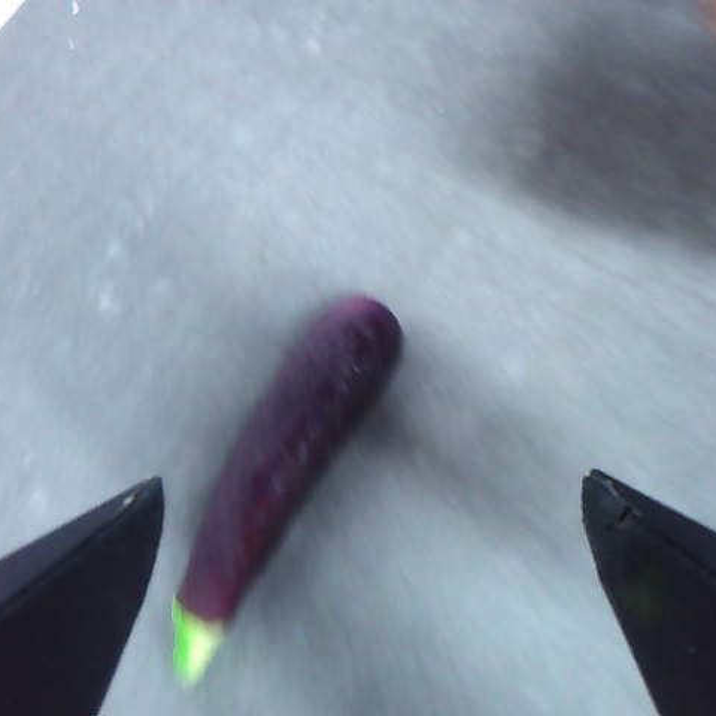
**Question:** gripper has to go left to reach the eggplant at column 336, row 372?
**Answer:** yes

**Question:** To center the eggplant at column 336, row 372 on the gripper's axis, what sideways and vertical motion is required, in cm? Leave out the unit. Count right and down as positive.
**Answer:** [-1.6, 3.2]

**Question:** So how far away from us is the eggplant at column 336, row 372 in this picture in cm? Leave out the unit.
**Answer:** 28.1

